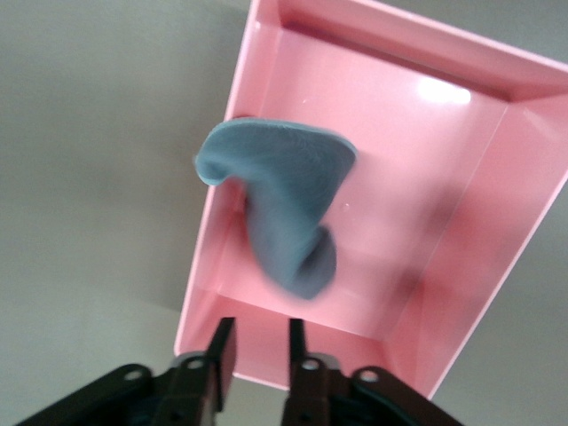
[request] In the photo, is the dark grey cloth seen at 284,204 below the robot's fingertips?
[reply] Nope.
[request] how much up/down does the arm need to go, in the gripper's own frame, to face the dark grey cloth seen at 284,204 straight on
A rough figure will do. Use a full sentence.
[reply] Looking through the wrist camera, the vertical separation between the gripper's forward line and the dark grey cloth seen at 284,204 is 5 cm up.
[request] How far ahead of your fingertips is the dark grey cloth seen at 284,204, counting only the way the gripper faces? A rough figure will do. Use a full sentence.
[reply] The remaining forward travel before the fingers are even with the dark grey cloth seen at 284,204 is 15 cm.
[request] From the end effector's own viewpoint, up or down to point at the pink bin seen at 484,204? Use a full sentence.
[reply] In the wrist camera image, pointing straight at the pink bin seen at 484,204 requires the gripper to move up.
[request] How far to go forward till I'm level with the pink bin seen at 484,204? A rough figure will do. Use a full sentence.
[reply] The remaining forward travel before the fingers are even with the pink bin seen at 484,204 is 15 cm.
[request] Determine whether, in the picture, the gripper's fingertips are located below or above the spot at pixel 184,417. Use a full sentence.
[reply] The gripper's fingertips appear above the spot at pixel 184,417 in the picture.
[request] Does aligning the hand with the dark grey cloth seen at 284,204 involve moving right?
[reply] yep
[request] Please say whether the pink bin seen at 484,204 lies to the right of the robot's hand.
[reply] yep
